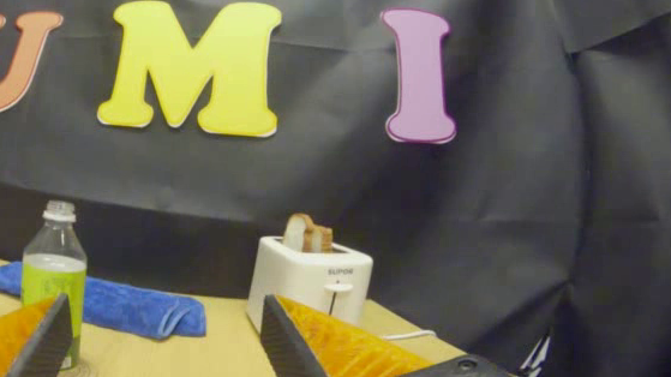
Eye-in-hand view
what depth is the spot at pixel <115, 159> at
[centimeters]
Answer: 64.2 centimeters.
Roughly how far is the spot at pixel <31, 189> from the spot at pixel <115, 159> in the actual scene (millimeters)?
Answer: 202 millimeters.
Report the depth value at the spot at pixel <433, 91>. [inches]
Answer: 29.1 inches.
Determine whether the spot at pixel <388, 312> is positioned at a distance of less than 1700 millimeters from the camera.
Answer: Yes.
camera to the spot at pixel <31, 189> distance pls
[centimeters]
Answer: 59.1 centimeters.
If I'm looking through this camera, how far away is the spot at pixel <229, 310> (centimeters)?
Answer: 64.8 centimeters.
